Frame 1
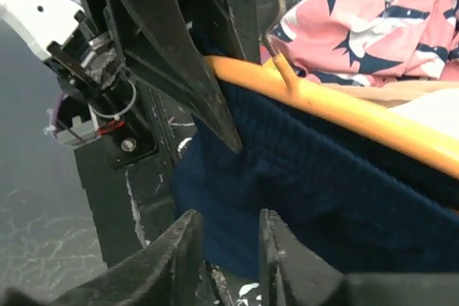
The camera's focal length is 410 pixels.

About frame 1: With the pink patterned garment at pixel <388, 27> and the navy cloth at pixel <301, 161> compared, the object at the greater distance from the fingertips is the pink patterned garment.
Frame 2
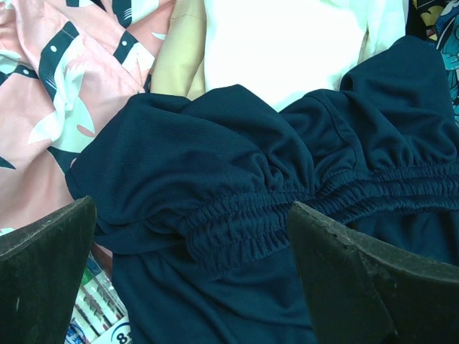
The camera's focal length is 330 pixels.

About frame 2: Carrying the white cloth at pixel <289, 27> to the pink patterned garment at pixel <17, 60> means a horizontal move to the left in the frame.
